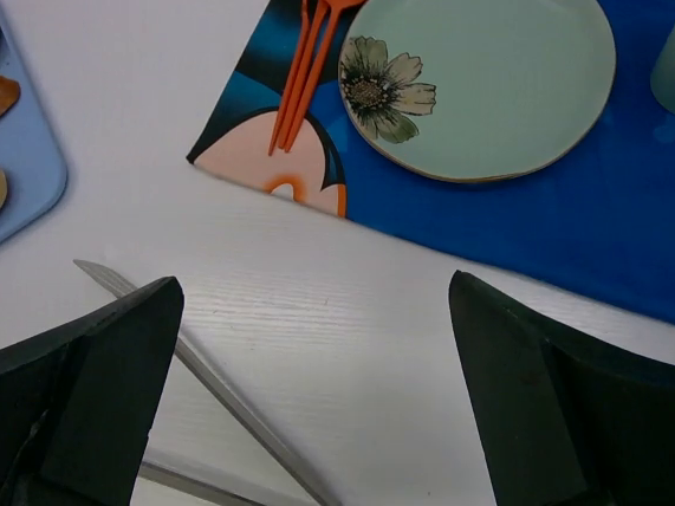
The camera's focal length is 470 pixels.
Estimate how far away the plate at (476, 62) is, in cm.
33.4
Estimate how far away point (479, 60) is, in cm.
35.8
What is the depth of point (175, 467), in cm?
32.0
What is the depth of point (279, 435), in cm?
31.3
